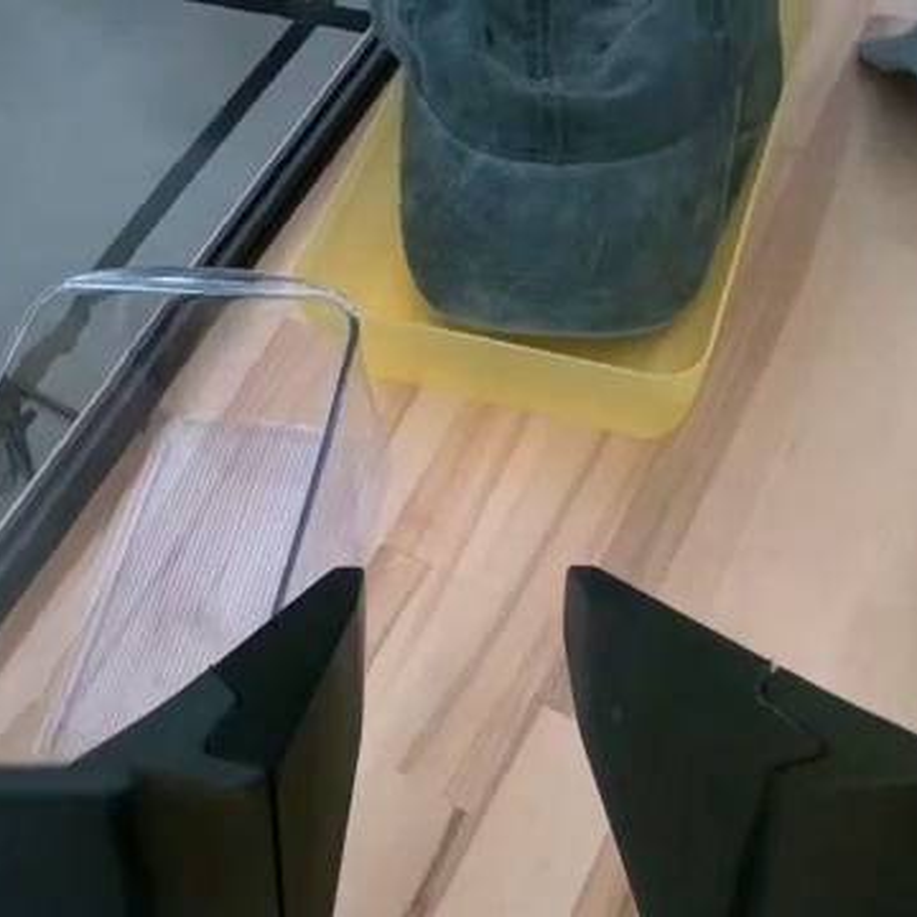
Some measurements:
**Question:** find the forward offset of the yellow tray at (541, 383) from the fingertips along the gripper's axis
**Answer:** 0.254 meters.

**Question:** Does the end effector need a leftward or rightward shift to align with the yellow tray at (541, 383)?
**Answer:** Right.

